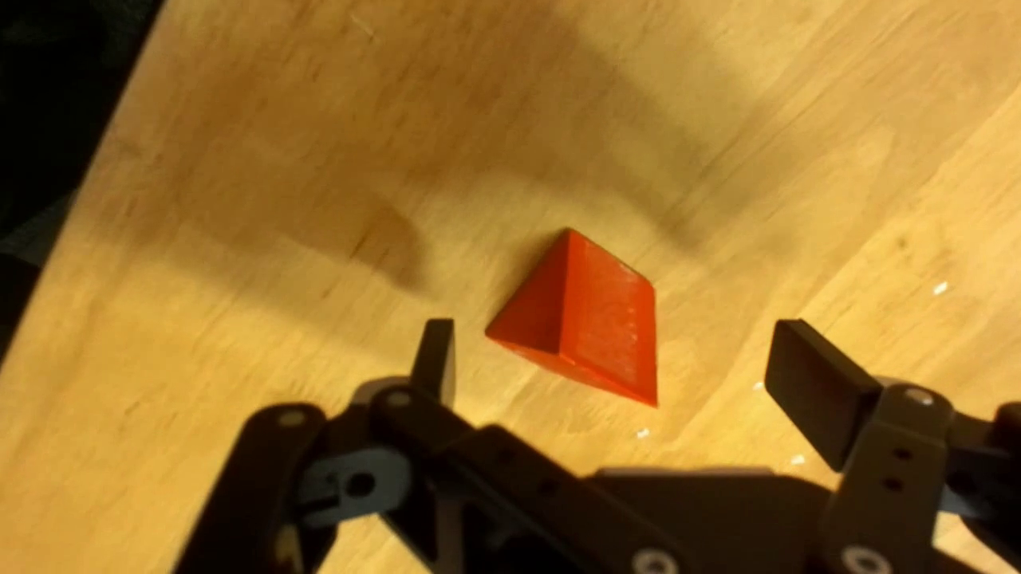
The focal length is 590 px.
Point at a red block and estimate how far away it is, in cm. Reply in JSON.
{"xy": [576, 320], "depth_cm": 16.3}
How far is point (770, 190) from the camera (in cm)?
19.3
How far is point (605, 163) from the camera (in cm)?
17.5
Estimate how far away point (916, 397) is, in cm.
11.5
